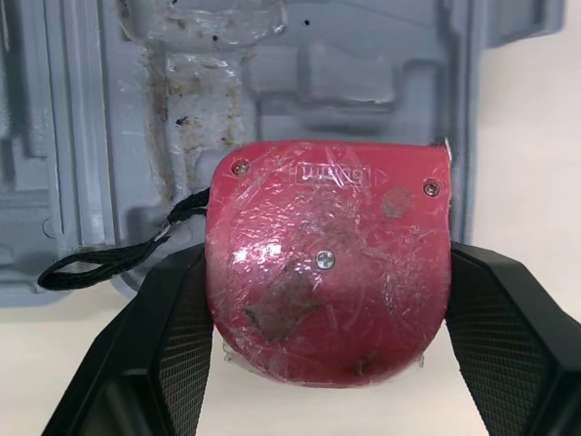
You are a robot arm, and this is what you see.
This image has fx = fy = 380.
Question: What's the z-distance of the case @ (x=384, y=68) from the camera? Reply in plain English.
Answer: 12.7 cm from the camera.

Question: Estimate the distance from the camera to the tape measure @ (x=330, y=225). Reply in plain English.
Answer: The tape measure @ (x=330, y=225) sits about 8.6 cm away.

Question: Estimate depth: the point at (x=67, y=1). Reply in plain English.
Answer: It's about 11.5 cm away.

